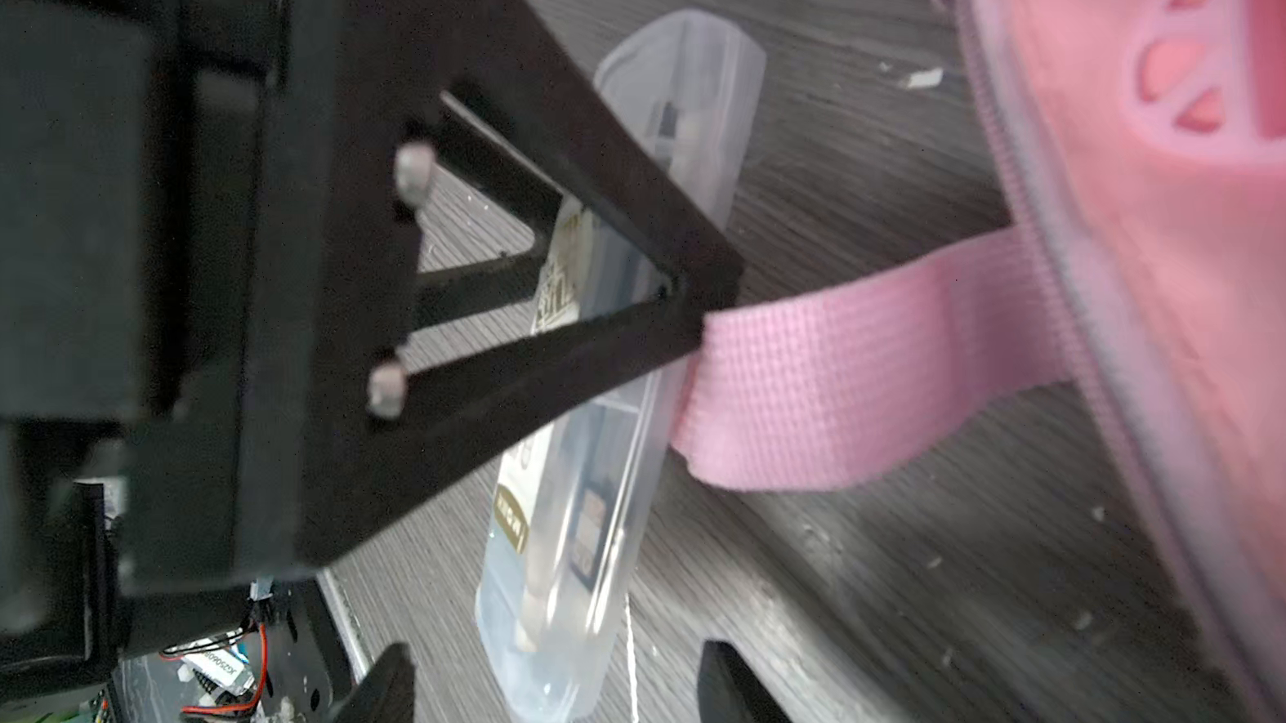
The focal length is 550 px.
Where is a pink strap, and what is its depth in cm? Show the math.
Position in the image: (842, 377)
Opposite edges: (835, 287), (888, 468)
Apparent size = √((888 - 835)² + (468 - 287)²) = 189 px
Physical size ≈ 2.9 cm
Depth = focal length × physical size / apparent size = 550 × 2.9 / 189 = 8.4 cm
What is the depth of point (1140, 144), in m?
0.071
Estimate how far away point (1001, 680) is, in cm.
9.8
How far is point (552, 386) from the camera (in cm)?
7.8
